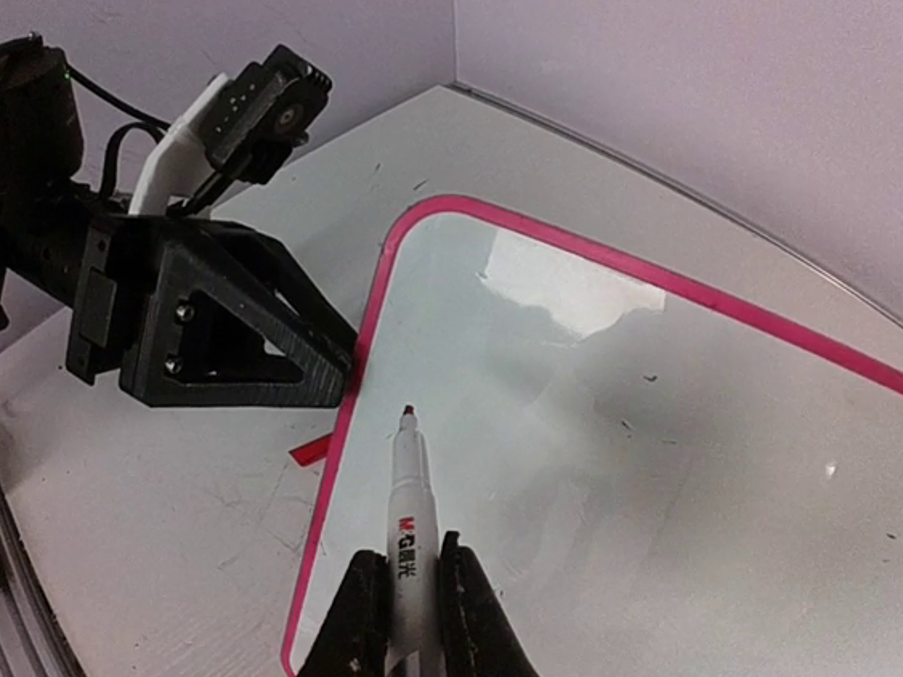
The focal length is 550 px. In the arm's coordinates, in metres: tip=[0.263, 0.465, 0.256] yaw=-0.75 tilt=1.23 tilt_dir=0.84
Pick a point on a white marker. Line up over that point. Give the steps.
White marker: at (413, 655)
Going straight down, the gripper lands at: (423, 568)
Error right in the image ≈ -0.001 m
Error up in the image ≈ -0.018 m
Image right, in the arm's axes = (cos(yaw), sin(yaw)) = (cos(-0.75), sin(-0.75)) = (0.732, -0.682)
Image up, in the arm's axes = (-sin(yaw), cos(yaw)) = (0.682, 0.732)
Move = error right × image right + error up × image up = -0.001 × (0.732, -0.682) + (-0.018) × (0.682, 0.732) = (-0.013, -0.012) m
New position = tip + move = (0.263, 0.465) + (-0.013, -0.012) = (0.250, 0.453) m
Distance to move = √((-0.013)² + (-0.012)²) = 0.018 m
Lined up before moving (within 0.02 m)? 0.018 < 0.02, so yes
